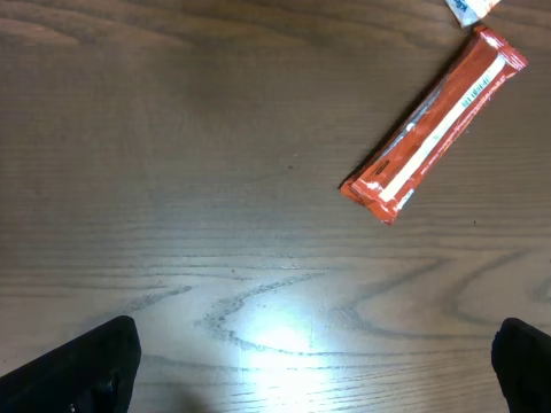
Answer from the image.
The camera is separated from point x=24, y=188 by twenty-eight centimetres.
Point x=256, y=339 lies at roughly thirty-one centimetres from the camera.
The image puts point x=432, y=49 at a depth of thirty centimetres.
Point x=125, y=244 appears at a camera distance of twenty-nine centimetres.
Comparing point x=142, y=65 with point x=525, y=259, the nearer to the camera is point x=142, y=65.
